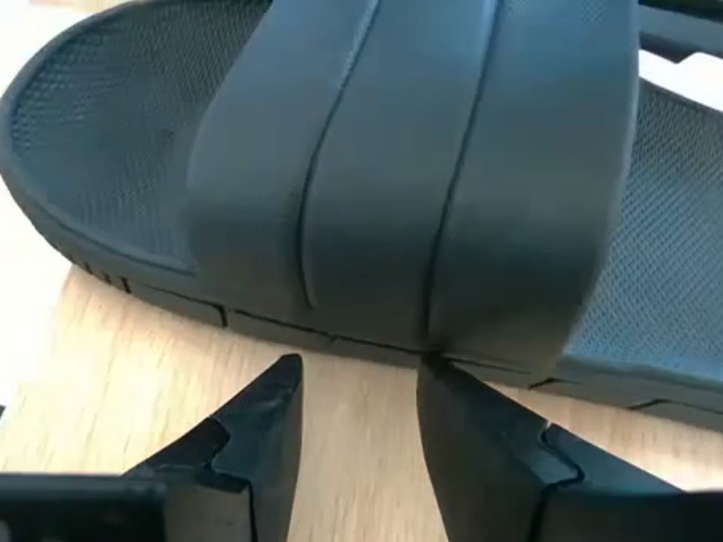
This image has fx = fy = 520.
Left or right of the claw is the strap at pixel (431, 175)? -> Should be right.
